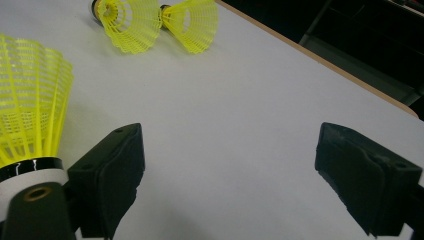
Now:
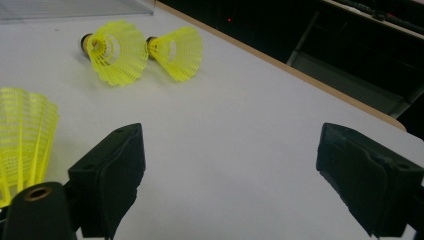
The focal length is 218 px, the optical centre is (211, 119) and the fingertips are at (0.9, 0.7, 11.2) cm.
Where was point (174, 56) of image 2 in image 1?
[188, 27]
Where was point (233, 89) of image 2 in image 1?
[247, 65]
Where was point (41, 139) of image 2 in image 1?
[57, 97]
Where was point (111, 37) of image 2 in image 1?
[123, 1]
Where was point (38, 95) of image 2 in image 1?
[54, 51]
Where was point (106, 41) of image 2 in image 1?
[118, 6]
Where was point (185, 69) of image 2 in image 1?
[199, 41]
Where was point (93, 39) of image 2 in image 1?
[104, 3]
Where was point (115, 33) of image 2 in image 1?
out of view
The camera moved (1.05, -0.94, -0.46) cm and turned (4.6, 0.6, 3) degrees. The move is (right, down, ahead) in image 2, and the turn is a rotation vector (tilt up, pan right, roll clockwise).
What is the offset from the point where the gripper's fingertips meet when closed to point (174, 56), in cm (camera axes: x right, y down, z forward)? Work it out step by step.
Same point in image 1: (188, 27)
Lens distortion: small
With the camera's turn undone = (188, 27) rotated by (-4.6, -0.6, -3) degrees = (182, 48)
Parallax in x = 182 - 174 = 8 px, too small to triangulate
Depth ≈ 28.1 cm
Right of the camera = (x - centre x) × depth / focal length = (174 - 211) × 28.1 / 218 = -4.8 cm
Down from the camera = (y - centre y) × depth / focal length = (56 - 119) × 28.1 / 218 = -8.1 cm
From the fingertips = (right, down, depth) - fingertips = (-4.8, -8.1, 28.1) - (0.9, 0.7, 11.2) = (-5.7, -8.8, 16.9) cm
Between the fingers? no
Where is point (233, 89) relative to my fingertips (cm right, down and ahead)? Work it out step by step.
Same point in image 1: (247, 65)
Lens distortion: small
With the camera's turn undone = (247, 65) rotated by (-4.6, -0.6, -3) degrees = (242, 82)
Parallax in x = 242 - 233 = 9 px, too small to triangulate
Depth ≈ 29.5 cm
Right of the camera = (x - centre x) × depth / focal length = (233 - 211) × 29.5 / 218 = 3.0 cm
Down from the camera = (y - centre y) × depth / focal length = (89 - 119) × 29.5 / 218 = -4.1 cm
From the fingertips = (right, down, depth) - fingertips = (3.0, -4.1, 29.5) - (0.9, 0.7, 11.2) = (2.1, -4.8, 18.3) cm
Between the fingers? no
